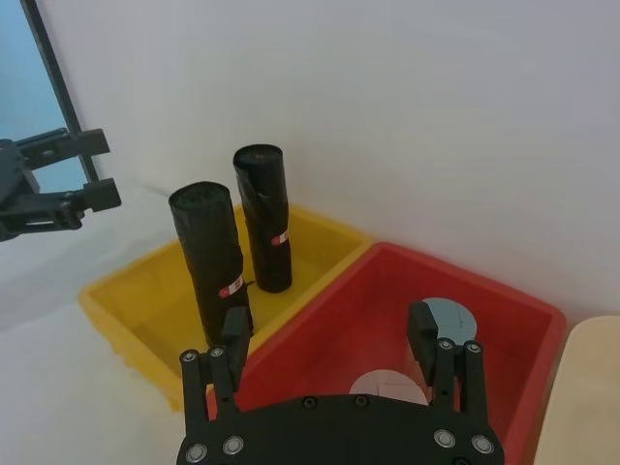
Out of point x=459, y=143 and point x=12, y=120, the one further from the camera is point x=12, y=120.
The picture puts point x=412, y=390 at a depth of 23.7 cm.
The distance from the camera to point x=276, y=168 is 35.2 cm.
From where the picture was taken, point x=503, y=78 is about 27.9 cm away.
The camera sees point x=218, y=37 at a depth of 42.1 cm.
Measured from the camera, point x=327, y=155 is 41.0 cm away.
